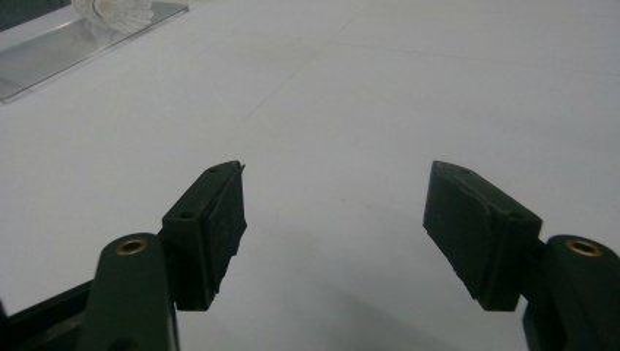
estimated depth of the bin at column 65, row 44: 39.3 centimetres
the spot at pixel column 149, row 24 or the spot at pixel column 581, row 81 farther away: the spot at pixel column 149, row 24
distance camera to the spot at pixel column 411, row 323: 12.3 centimetres
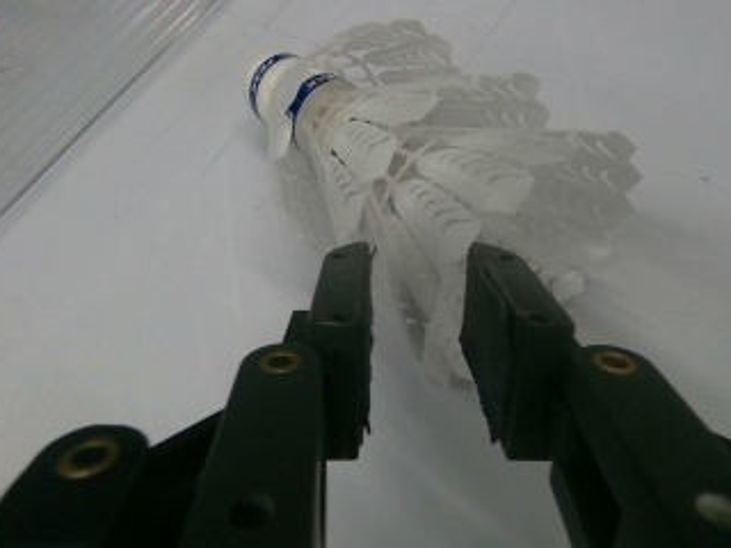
estimated depth of the spot at pixel column 213, row 154: 18.6 centimetres
the spot at pixel column 688, row 391 or the spot at pixel column 209, row 197 farther away: the spot at pixel column 209, row 197
distance camera to the spot at pixel column 58, row 181: 19.9 centimetres
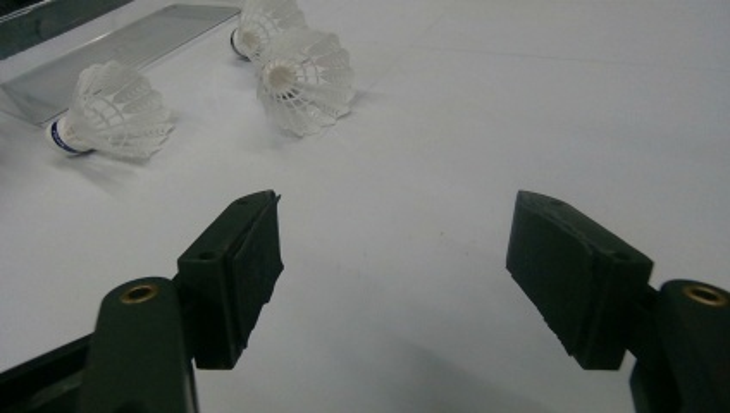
estimated depth of the spot at pixel column 699, row 143: 18.4 centimetres
the spot at pixel column 121, row 38 or the shuttlecocks at column 116, row 117 farther away: the spot at pixel column 121, row 38
distance camera to the spot at pixel column 35, row 326: 16.8 centimetres
